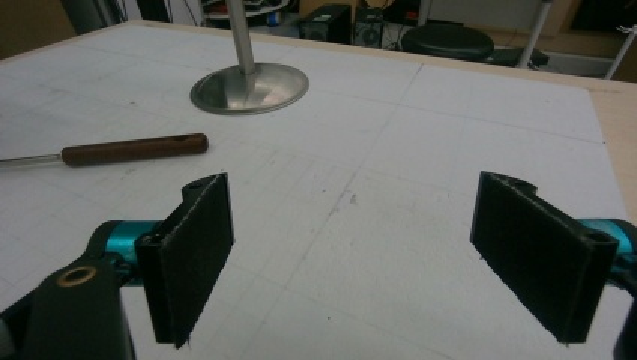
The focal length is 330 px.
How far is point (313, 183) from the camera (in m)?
0.27
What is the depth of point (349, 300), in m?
0.19
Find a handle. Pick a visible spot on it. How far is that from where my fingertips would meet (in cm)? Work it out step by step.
Where the fingertips would meet: at (344, 198), depth: about 11.2 cm
Handle: at (188, 144), depth: about 29.7 cm
Forward = object depth - fingertip depth = 29.7 - 11.2 = 18.5 cm
Right of the fingertips: about -12.7 cm
Down from the fingertips: about -3.8 cm
Total distance = sqrt(forward^2 + right^2 + down^2) = sqrt(18.5^2 + (-12.7)^2 + (-3.8)^2) = 22.8 cm
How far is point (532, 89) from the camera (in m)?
0.39
